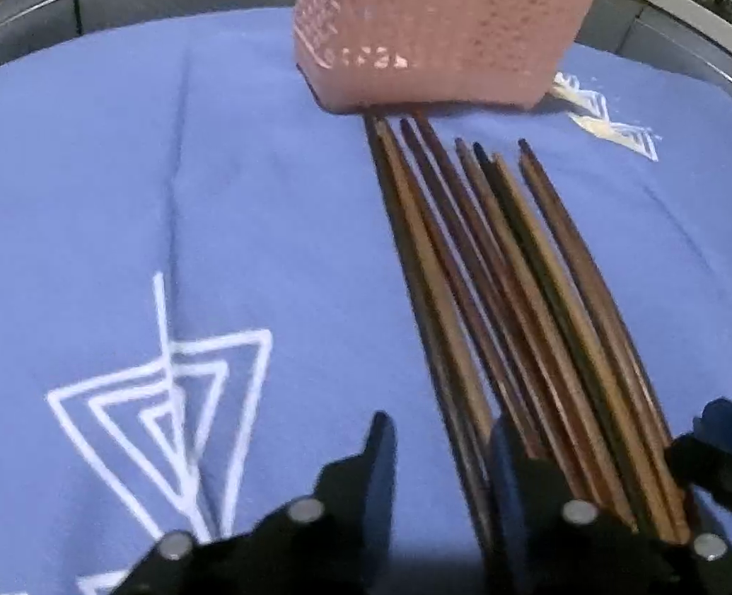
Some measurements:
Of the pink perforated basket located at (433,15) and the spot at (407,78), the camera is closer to the pink perforated basket located at (433,15).
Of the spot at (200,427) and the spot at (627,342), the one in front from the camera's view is the spot at (200,427).
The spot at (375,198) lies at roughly 18 centimetres from the camera.
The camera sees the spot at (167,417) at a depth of 12 centimetres.
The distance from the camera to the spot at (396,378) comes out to 14 centimetres.
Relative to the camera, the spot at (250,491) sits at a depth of 11 centimetres.
